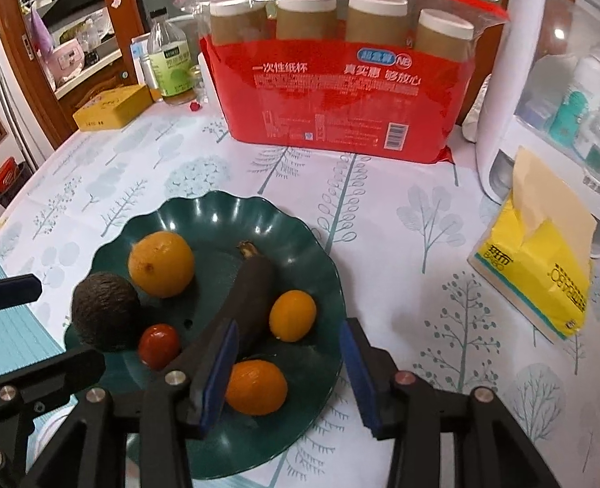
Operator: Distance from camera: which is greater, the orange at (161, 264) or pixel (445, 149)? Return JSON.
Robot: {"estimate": "pixel (445, 149)"}
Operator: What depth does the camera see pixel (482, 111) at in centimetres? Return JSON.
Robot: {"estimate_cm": 28.0}
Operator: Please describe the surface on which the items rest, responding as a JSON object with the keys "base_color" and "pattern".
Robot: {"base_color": "white", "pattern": "trees and leaves"}
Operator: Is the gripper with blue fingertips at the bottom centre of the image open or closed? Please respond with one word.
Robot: Open
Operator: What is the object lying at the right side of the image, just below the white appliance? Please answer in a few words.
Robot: A yellow pack of tissues
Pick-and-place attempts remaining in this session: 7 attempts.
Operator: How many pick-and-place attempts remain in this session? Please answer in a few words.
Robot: 7 attempts
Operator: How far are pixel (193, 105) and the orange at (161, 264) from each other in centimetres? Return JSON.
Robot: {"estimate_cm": 35.1}
